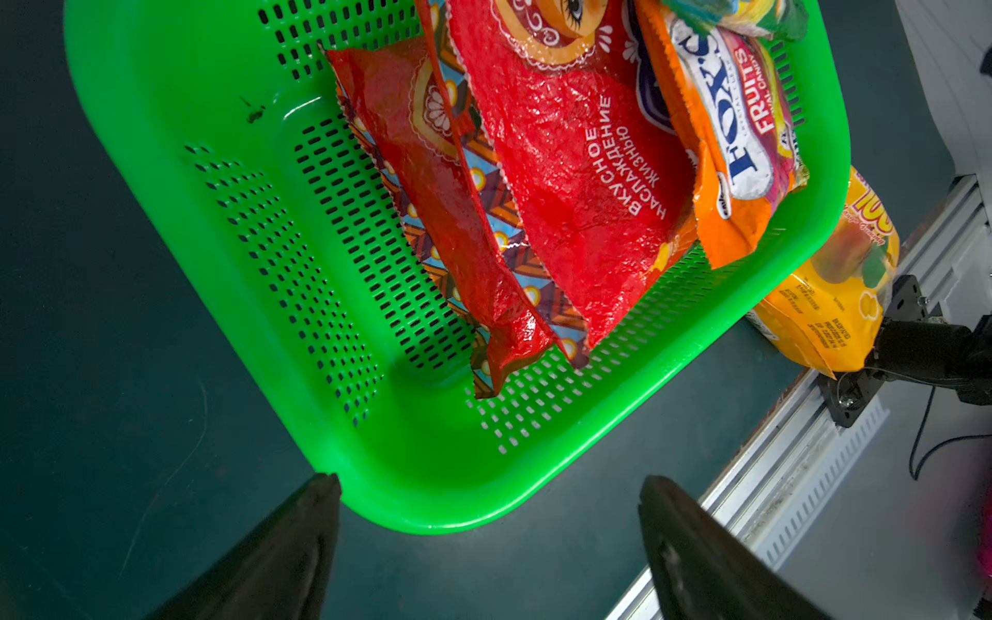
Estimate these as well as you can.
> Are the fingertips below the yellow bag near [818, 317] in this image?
Yes.
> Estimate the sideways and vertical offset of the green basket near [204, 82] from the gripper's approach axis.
13 cm to the left, 10 cm up.
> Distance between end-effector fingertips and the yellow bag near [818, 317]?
33 cm.
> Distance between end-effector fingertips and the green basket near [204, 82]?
20 cm.
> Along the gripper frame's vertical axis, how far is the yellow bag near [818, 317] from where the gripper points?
5 cm down.
